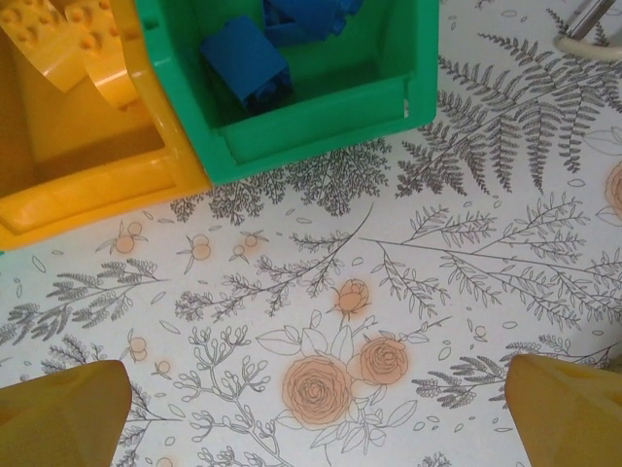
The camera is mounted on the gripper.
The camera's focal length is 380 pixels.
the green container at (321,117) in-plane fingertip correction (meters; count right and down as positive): [0.003, -0.045]
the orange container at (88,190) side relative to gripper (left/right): left
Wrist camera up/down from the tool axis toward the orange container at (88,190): up
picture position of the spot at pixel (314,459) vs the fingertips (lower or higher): lower
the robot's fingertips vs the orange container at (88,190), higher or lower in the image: lower
